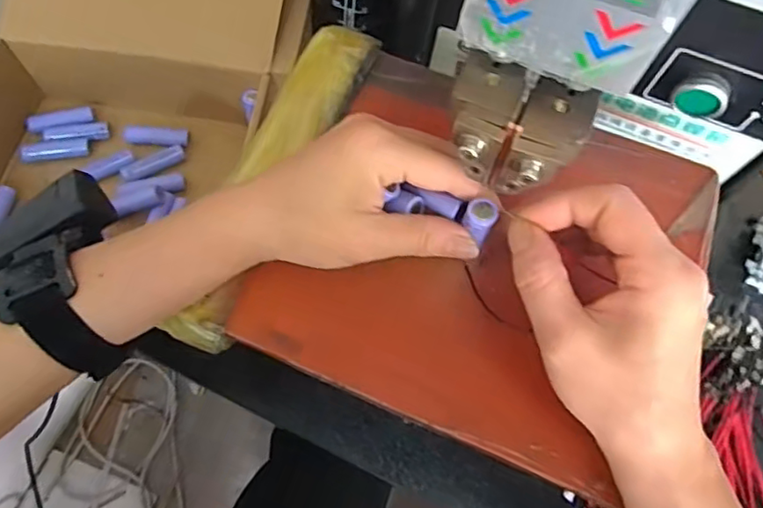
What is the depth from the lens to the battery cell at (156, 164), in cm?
45.8
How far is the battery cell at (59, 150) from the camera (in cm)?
45.4
